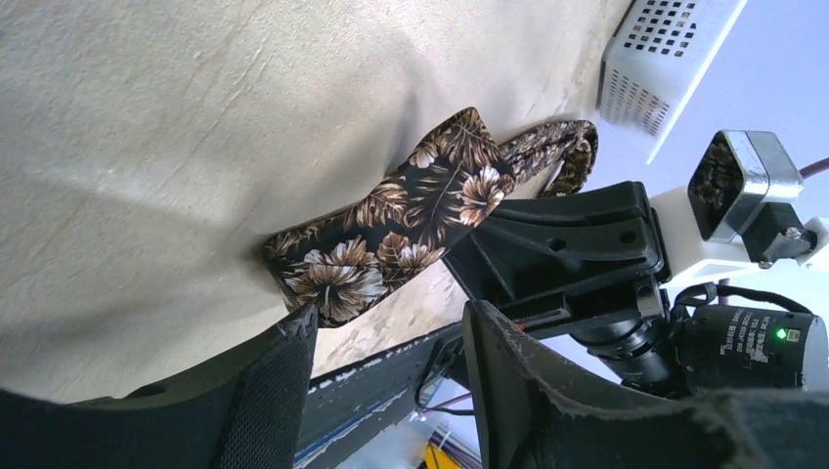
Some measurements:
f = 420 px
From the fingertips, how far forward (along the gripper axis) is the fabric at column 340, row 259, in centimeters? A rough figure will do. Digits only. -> 1
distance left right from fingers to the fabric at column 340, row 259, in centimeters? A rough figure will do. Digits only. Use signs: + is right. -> -2
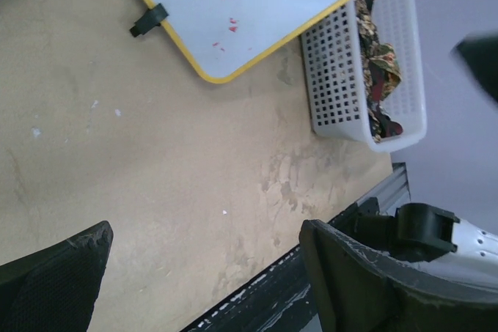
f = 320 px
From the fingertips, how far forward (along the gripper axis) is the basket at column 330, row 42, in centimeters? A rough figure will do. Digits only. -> 35
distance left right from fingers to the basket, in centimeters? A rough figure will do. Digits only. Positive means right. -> 15
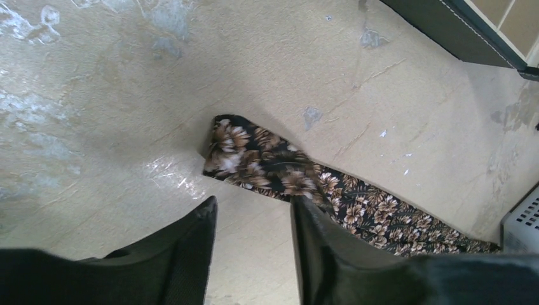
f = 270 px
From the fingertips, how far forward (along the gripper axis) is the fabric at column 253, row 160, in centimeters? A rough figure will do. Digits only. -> 3
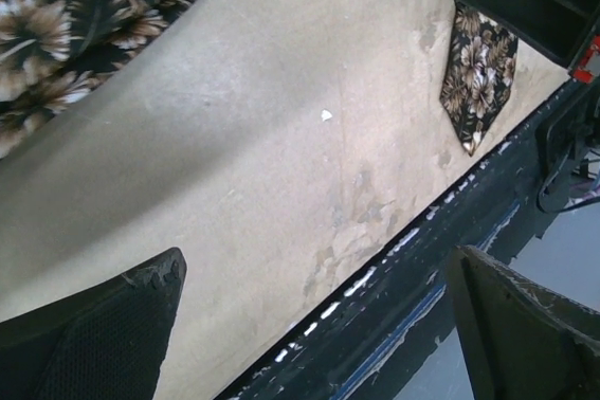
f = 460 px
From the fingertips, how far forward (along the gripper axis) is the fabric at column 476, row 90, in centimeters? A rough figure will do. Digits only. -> 16
